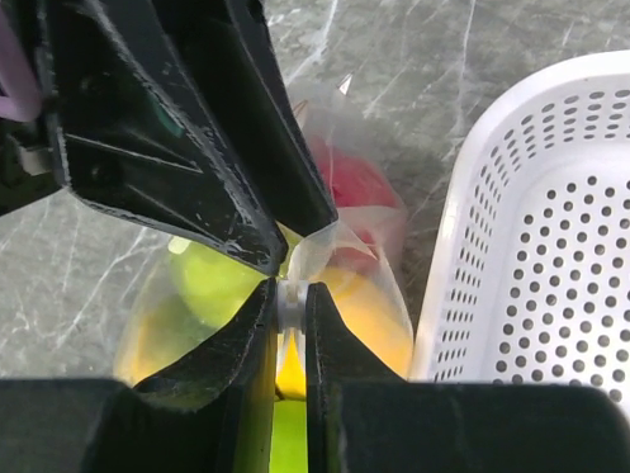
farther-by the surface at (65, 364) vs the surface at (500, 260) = 14.4 centimetres
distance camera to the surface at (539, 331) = 31.2 centimetres
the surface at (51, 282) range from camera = 48.4 centimetres
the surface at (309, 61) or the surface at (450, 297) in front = the surface at (450, 297)
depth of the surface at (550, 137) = 29.5 centimetres
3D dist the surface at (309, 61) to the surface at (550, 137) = 19.5 centimetres
